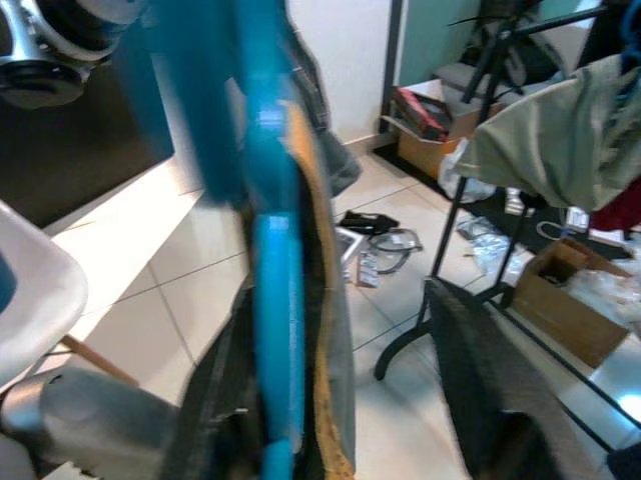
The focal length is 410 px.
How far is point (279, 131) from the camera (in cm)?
8.0
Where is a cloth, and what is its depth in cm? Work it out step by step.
Pixel: (564, 145)
Endpoints: (534, 94), (594, 209)
Span in the image = sqrt((594 - 534)^2 + (209 - 94)^2) = 130 px
True span: about 17.7 cm
Distance = focal length * true span / span in the image = 410 * 17.7 / 130 = 55.8 cm
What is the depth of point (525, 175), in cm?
59.0
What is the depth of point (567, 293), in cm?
106.7
